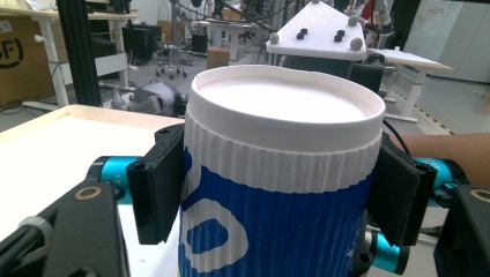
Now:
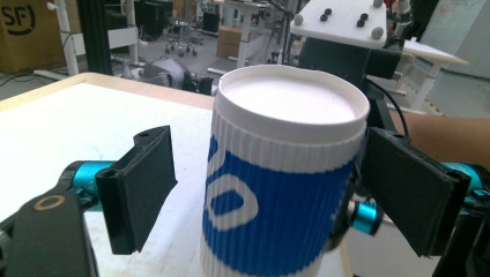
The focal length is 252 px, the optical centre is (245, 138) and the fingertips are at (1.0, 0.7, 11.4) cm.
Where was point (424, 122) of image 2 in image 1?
[427, 143]
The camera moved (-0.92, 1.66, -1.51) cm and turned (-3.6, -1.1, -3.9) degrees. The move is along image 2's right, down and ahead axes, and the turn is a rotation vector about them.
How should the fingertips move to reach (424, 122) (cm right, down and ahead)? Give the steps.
Same point in image 1: (427, 143)
Lens distortion: small
With the camera's turn undone = (427, 143) rotated by (3.6, 1.1, 3.9) degrees = (434, 140)
Parallax in y = 140 - 122 = 18 px
Pixels from centre = 140 - 138 = 2 px
Depth = (focal length · move down - pixels from centre · move ahead) / parallax = (252 · 1.66 - 2 · (-1.51)) / 18 = (418.32 - (-3.02)) / 18 = 421.34 / 18 = 23.4 cm
Right of the camera ≈ 16.9 cm
Down from the camera ≈ -1.4 cm
Offset = (right, down, depth) - fingertips = (16.9, -1.4, 23.4) - (1.0, 0.7, 11.4) = (15.9, -2.1, 12.0) cm
If I closed now, would that point be between the fingertips? no
